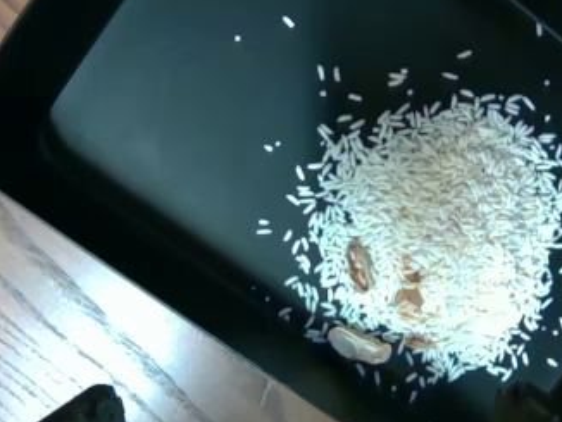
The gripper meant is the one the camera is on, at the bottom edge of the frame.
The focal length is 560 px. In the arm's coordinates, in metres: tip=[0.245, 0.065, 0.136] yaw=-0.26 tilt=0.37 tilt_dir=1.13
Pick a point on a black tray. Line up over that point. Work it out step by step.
Black tray: pixel (126, 109)
Where the gripper would land: (279, 262)
Error right in the picture ≈ -0.062 m
Error up in the picture ≈ 0.063 m
Picture right, in the arm's axes = (cos(yaw), sin(yaw)) = (cos(-0.26), sin(-0.26)) = (0.966, -0.257)
Picture up, in the arm's axes = (-sin(yaw), cos(yaw)) = (0.257, 0.966)
Move = error right * picture right + error up * picture up = -0.062 * (0.966, -0.257) + 0.063 * (0.257, 0.966) = (-0.044, 0.077) m
Goal = tip + move = (0.245, 0.065) + (-0.044, 0.077) = (0.201, 0.142) m
Distance to move = sqrt((-0.044)^2 + 0.077^2) = 0.089 m
Lined up to begin with (within 0.02 m)? 0.089 >= 0.02, so no
